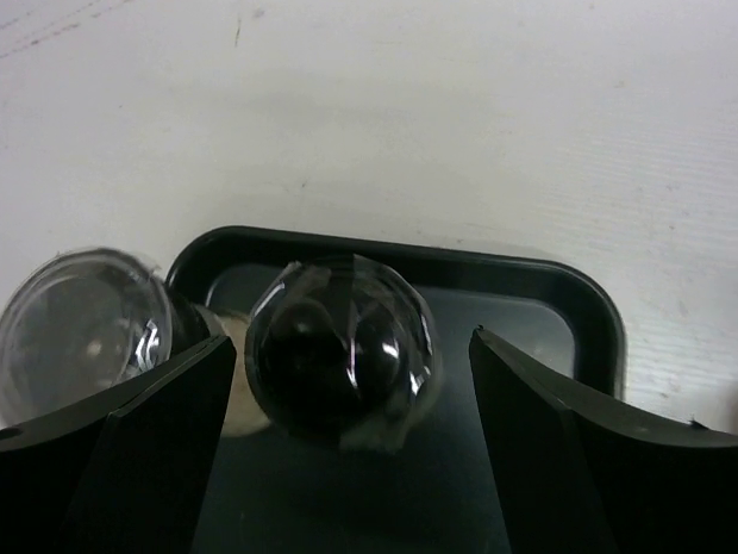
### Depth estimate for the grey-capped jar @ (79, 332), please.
13.8 cm

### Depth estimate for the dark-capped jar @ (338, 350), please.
14.1 cm

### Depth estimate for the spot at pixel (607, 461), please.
6.4 cm

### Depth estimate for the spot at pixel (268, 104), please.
31.3 cm

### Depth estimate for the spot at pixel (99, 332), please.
13.7 cm

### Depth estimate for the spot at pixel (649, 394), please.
22.8 cm

